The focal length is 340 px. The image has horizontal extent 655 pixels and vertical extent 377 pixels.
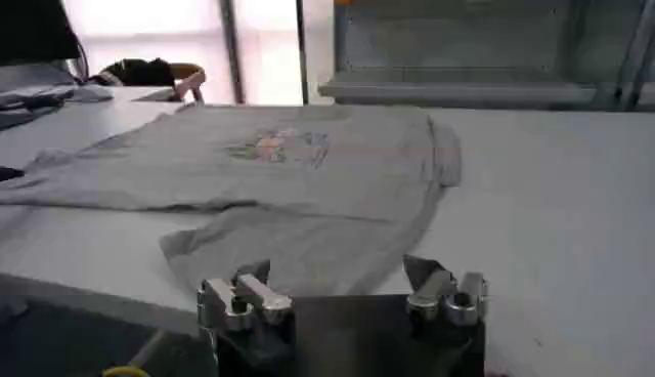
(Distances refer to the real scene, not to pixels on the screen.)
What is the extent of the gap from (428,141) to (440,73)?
983mm

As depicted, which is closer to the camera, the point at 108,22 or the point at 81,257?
the point at 81,257

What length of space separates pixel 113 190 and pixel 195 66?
170.7 centimetres

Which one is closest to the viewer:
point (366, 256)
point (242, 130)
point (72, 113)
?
point (366, 256)

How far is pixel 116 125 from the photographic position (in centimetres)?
68.5

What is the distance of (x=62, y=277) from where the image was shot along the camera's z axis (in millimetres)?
276

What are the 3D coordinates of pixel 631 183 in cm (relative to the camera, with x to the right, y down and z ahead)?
(32.9, -1.2, 36.7)

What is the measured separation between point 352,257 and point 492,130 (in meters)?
0.391

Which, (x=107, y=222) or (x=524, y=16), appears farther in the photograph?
(x=524, y=16)

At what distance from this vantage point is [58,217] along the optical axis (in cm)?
36.1

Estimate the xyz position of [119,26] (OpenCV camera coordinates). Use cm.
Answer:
(-132.9, -105.4, 209.8)

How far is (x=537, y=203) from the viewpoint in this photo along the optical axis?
1.113ft

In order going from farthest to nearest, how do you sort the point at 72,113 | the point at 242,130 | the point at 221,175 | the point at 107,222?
1. the point at 72,113
2. the point at 242,130
3. the point at 221,175
4. the point at 107,222

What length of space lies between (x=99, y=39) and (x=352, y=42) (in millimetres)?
1765

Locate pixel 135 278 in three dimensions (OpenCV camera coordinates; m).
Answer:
(-0.157, 0.067, 0.270)

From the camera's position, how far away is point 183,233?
30.4cm

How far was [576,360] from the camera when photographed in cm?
18.9

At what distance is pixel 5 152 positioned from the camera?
569 millimetres

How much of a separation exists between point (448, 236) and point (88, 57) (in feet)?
9.207

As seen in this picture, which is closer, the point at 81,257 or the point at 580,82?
the point at 81,257

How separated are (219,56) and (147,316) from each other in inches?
80.54

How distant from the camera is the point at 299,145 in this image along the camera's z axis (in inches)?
20.36

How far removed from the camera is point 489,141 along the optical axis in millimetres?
499
